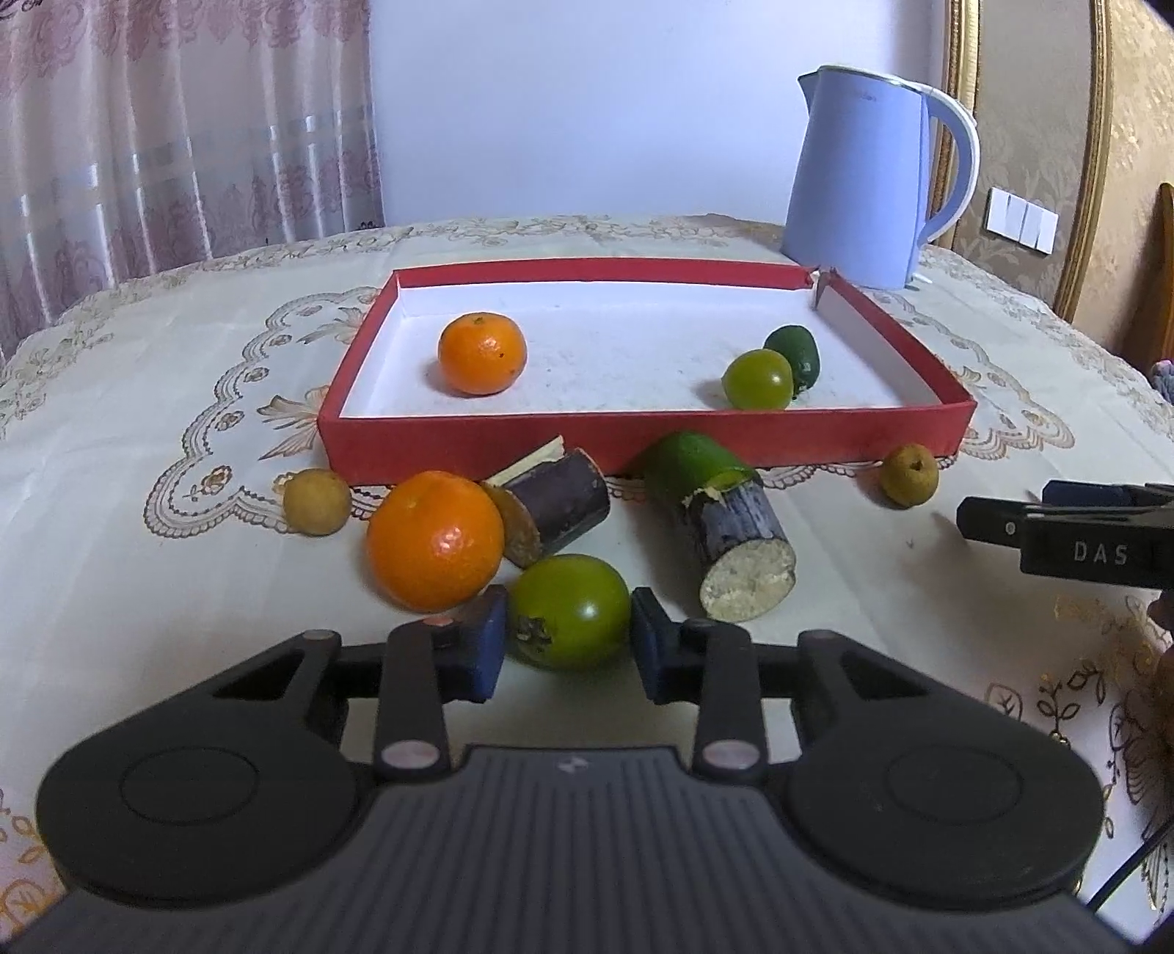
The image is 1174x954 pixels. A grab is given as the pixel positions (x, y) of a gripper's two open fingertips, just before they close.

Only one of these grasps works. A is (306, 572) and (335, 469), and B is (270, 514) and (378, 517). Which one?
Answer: B

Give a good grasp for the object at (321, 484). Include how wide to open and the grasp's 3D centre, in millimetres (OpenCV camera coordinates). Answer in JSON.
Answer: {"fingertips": [[278, 517], [368, 512]], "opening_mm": 38, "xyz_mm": [-95, 19, 193]}

